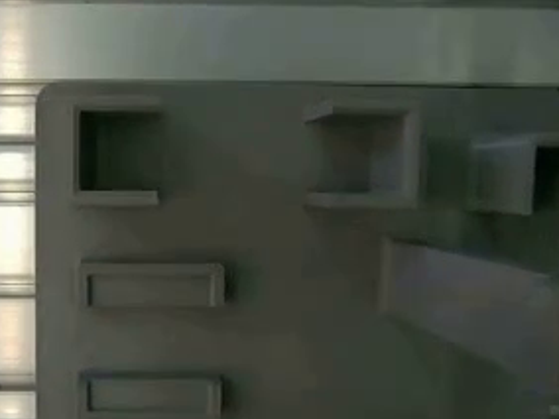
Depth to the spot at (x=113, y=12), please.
31.0 cm
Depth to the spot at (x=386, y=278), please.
32.9 cm
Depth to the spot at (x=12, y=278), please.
30.7 cm
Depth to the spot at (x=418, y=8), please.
33.5 cm
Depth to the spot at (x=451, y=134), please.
33.5 cm
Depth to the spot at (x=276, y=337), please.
32.4 cm
